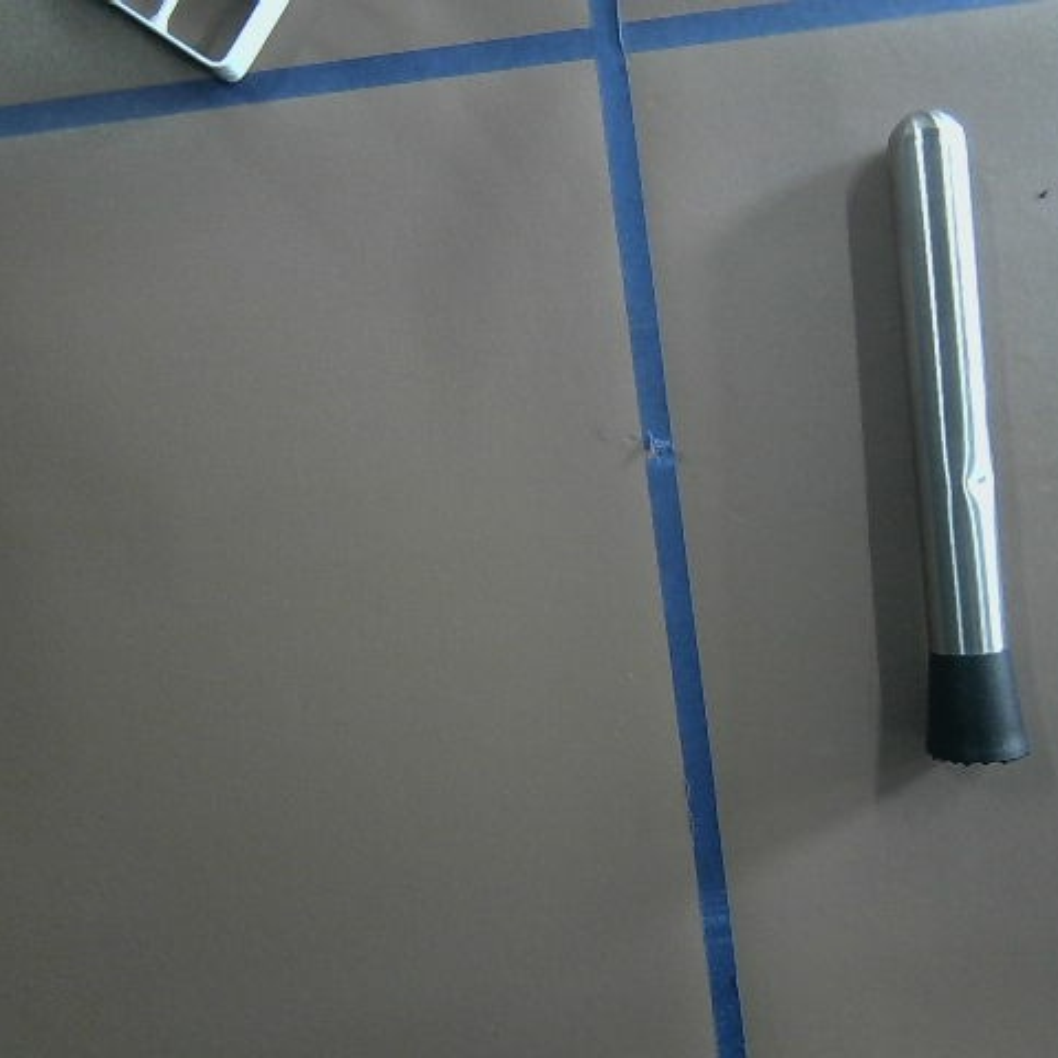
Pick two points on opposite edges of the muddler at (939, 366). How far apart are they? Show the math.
Actual size ≈ 20.8 cm
Opposite edges: (914, 115), (979, 764)
Size in pixels = √((979 - 914)² + (764 - 115)²) = 652 px
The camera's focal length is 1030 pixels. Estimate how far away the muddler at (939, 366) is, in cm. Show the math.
Depth = focal length × actual size / size in pixels = 1030 × 20.8 / 652 = 32.9 cm
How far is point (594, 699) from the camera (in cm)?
35.2
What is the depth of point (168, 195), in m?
0.338
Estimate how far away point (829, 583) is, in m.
0.349
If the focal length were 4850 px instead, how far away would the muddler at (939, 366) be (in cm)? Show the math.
Depth = focal length × actual size / size in pixels = 4850 × 20.8 / 652 = 154.7 cm
